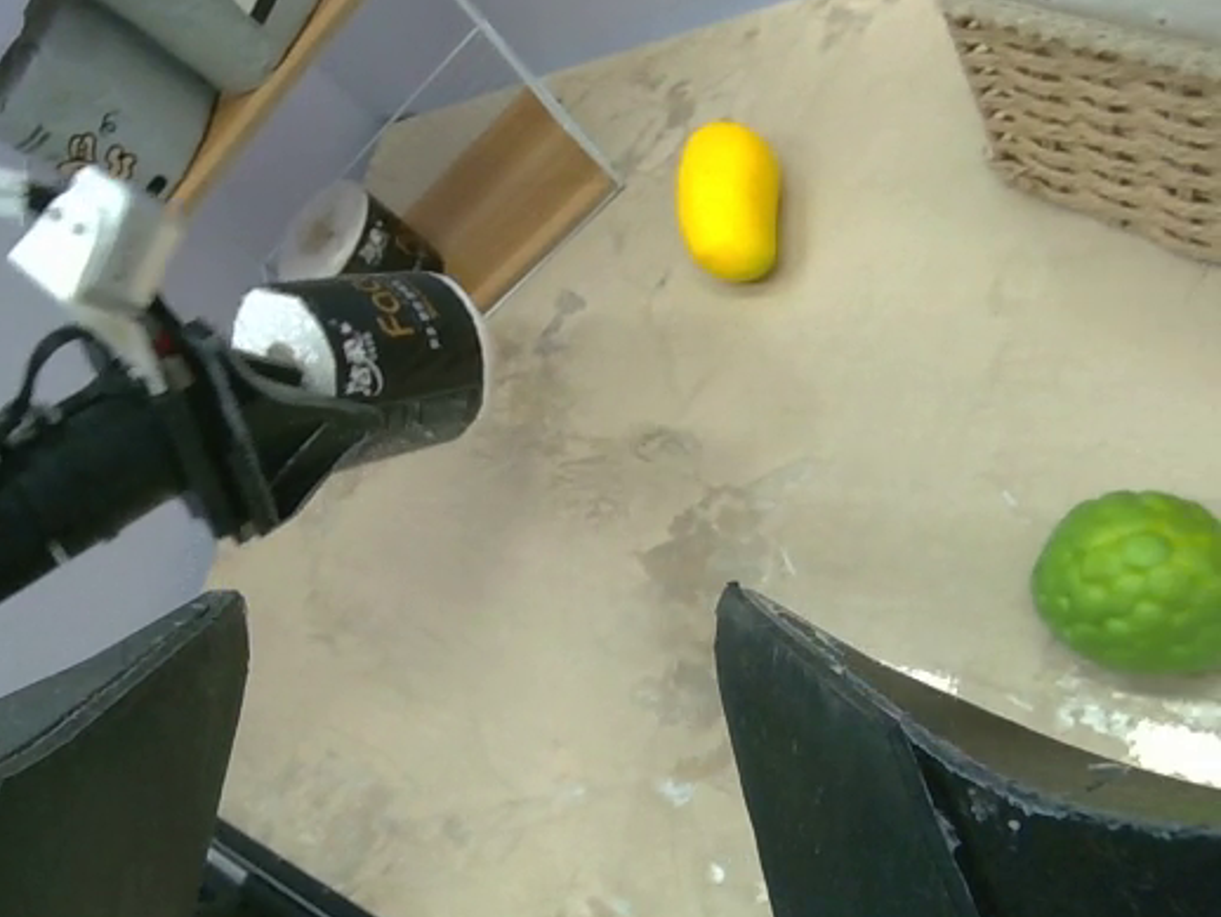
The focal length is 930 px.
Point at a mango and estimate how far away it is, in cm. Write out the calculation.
Position in the image: (731, 168)
Edges: (677, 201), (779, 201)
Size in the image = 779 - 677 = 102 px
Physical size ≈ 6.3 cm
Distance = focal length * physical size / size in the image = 930 * 6.3 / 102 = 57.4 cm
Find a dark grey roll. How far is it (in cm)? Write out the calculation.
Position in the image: (81, 90)
Edges: (59, 171), (139, 32)
Size in the image = sqrt((139 - 59)^2 + (171 - 32)^2) = 160 px
Physical size ≈ 10.2 cm
Distance = focal length * physical size / size in the image = 930 * 10.2 / 160 = 59.3 cm
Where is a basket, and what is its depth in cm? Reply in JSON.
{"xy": [1083, 22], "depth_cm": 35.2}
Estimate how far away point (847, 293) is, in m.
0.548
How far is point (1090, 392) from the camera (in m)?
0.441
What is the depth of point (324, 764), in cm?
68.9
